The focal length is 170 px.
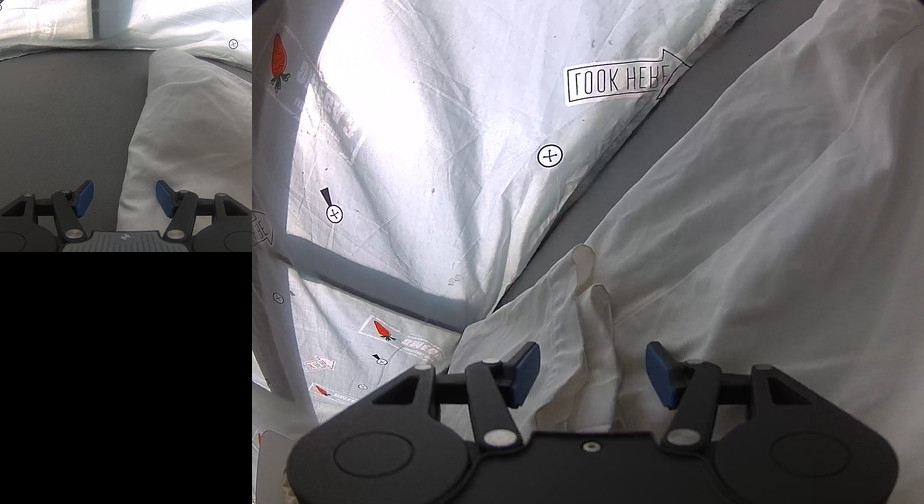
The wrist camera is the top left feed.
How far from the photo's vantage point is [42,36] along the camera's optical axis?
0.334m

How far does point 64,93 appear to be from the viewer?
0.258 m

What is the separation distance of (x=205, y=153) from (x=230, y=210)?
77 mm

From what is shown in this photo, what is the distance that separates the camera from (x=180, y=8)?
27.3 cm

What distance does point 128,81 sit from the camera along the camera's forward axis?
0.922 feet

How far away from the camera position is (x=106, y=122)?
230 mm

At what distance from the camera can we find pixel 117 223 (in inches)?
5.61

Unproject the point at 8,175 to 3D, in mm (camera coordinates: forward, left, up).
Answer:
(176, 150, -59)

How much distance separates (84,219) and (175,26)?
14.82 inches

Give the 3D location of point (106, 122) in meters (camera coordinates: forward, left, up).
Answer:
(0.229, 0.026, 0.005)

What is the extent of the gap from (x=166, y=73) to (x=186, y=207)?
0.164m

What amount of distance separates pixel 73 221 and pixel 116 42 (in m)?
0.349

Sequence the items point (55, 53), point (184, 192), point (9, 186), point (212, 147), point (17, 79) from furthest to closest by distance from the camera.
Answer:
1. point (55, 53)
2. point (17, 79)
3. point (9, 186)
4. point (212, 147)
5. point (184, 192)

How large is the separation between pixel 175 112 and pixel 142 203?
0.092 metres

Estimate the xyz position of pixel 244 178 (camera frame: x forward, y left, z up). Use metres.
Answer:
(0.129, -0.113, -0.047)

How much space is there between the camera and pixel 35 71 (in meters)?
0.294

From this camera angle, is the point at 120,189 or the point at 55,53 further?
the point at 55,53

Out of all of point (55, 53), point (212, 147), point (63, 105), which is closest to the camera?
point (212, 147)

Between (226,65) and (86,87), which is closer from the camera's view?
(86,87)

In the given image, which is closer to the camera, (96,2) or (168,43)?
(96,2)

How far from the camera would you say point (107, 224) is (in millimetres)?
155

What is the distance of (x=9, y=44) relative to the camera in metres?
0.324

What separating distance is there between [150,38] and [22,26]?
0.304m
